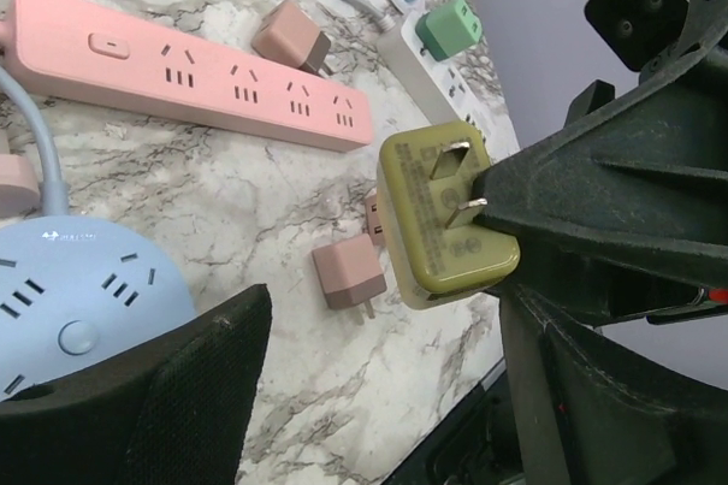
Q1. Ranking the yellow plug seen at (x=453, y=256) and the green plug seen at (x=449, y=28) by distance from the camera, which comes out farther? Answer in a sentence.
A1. The green plug is further away.

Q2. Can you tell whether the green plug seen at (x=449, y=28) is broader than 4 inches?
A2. no

